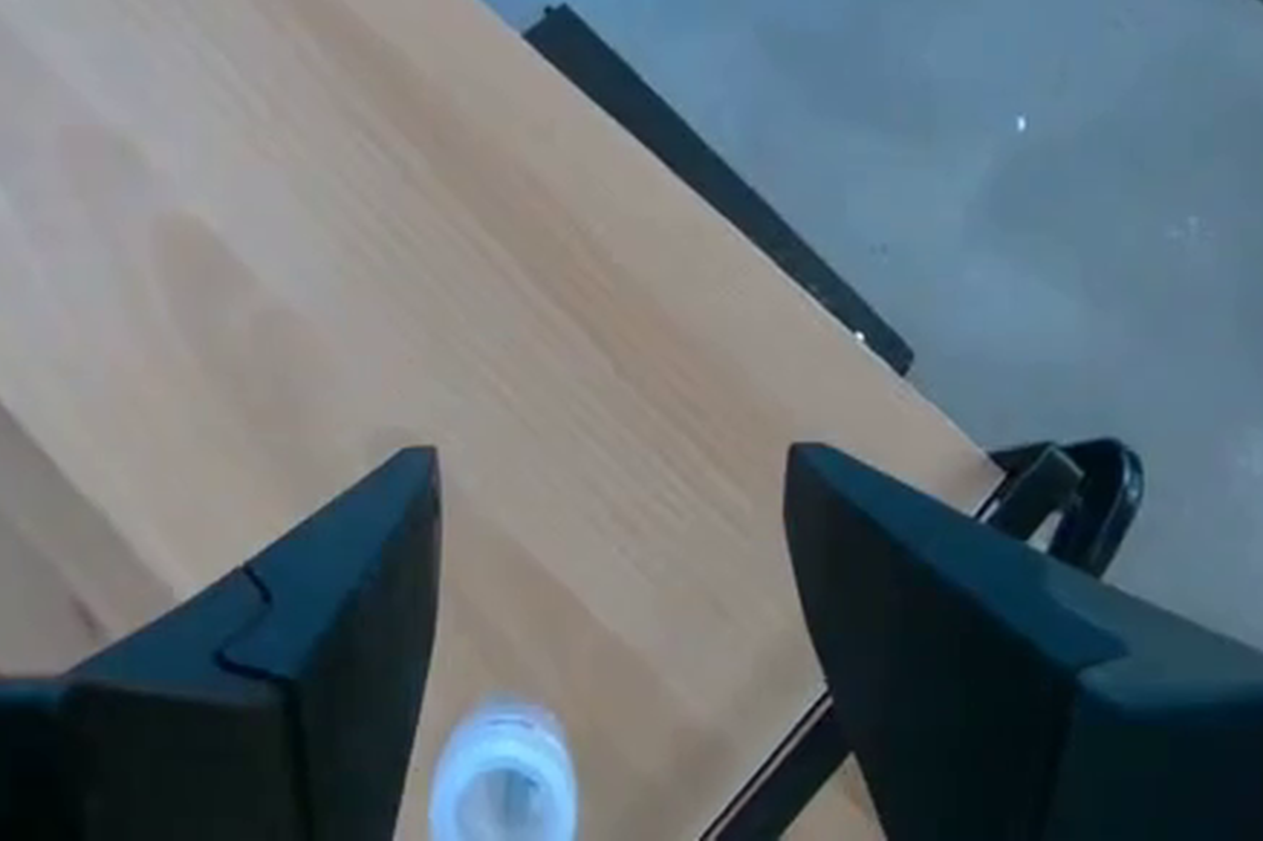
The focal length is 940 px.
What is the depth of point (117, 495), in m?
0.270
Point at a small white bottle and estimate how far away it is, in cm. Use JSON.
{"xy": [504, 784], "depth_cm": 20.1}
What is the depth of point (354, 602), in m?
0.069
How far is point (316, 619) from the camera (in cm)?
6.5
